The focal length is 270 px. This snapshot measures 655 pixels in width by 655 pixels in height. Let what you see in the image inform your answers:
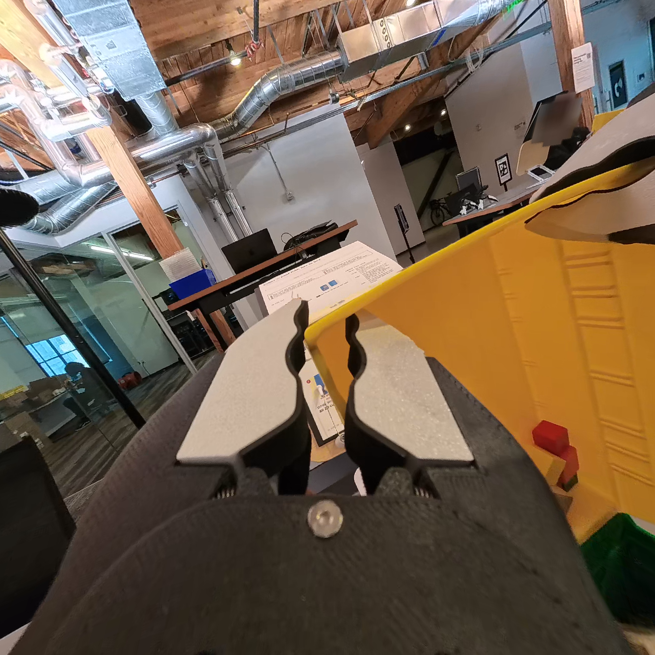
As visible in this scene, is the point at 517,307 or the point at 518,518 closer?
the point at 518,518

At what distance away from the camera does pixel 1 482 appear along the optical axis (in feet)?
2.720

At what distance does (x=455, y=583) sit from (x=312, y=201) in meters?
4.964

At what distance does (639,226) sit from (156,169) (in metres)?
3.495

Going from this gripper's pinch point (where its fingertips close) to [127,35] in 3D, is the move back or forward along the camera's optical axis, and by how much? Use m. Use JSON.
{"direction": "forward", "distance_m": 1.396}

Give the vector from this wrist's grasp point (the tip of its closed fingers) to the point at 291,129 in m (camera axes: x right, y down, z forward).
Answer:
(-0.545, -2.957, 3.974)

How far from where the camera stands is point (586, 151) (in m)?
0.150

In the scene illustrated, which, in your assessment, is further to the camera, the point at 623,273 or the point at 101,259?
the point at 101,259

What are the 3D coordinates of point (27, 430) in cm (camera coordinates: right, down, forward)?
(-456.1, 155.7, 417.3)

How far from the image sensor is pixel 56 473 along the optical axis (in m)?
3.397

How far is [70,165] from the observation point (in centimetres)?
232.0

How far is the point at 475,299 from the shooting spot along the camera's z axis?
0.751 feet

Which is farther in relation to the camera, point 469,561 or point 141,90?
point 141,90

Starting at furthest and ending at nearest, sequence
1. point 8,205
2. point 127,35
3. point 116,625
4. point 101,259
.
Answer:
point 101,259, point 127,35, point 8,205, point 116,625

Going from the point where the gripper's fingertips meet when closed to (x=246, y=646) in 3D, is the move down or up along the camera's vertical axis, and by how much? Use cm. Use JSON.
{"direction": "down", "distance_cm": 5.3}

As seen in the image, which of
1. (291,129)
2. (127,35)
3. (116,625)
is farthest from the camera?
(291,129)

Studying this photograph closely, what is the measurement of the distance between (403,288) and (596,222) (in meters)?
0.106

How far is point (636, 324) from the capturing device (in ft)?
0.571

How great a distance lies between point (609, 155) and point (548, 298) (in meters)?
0.102

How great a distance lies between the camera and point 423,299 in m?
0.212

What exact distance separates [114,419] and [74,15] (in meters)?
4.861

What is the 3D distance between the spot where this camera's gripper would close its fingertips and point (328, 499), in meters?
0.101

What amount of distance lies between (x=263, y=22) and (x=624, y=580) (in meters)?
3.708

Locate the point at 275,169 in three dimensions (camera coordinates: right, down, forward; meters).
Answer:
(-0.825, -2.490, 4.328)

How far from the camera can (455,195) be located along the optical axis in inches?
119.56

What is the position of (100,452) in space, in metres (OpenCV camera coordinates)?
(-2.822, 1.557, 3.421)

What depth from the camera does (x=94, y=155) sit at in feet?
8.263
